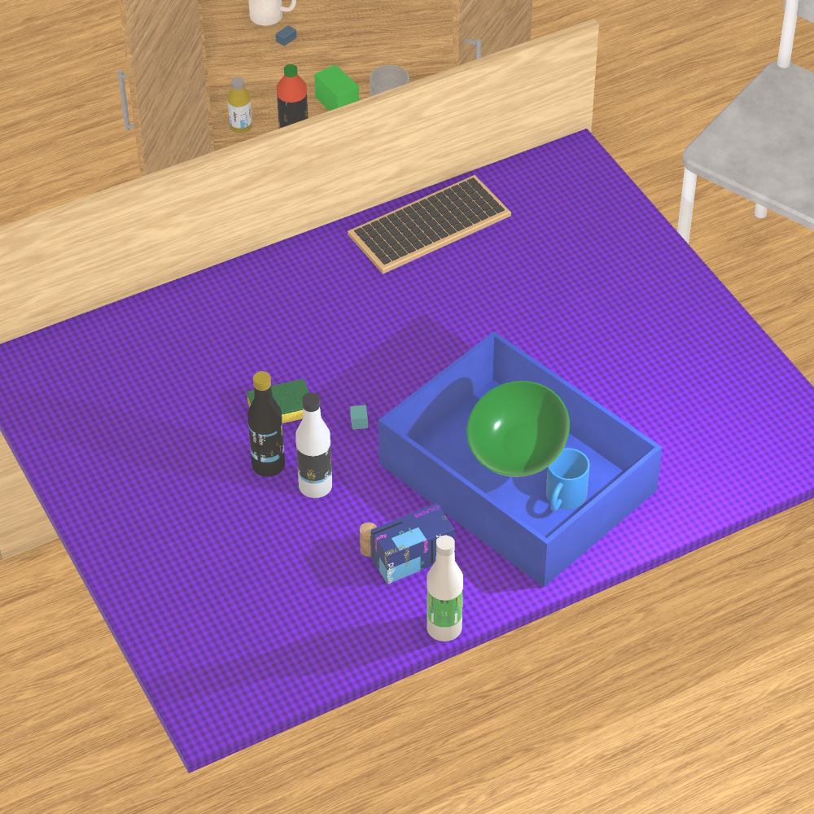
Please tell me the depth of the block at (359,417) as seen from the camera. (Unit: cm) A rough figure will do. Leave out the unit.
419
How far does the camera sit from the spot at (323,269)? (Unit: cm) A rough figure will do. Leave out the unit.
448
Check whether the distance from the camera to the bottle at (313,450) exceeds 780 cm.
no
Quick one: depth of the spot at (470,470)? (Unit: cm) A rough figure will do. Leave out the unit.
413
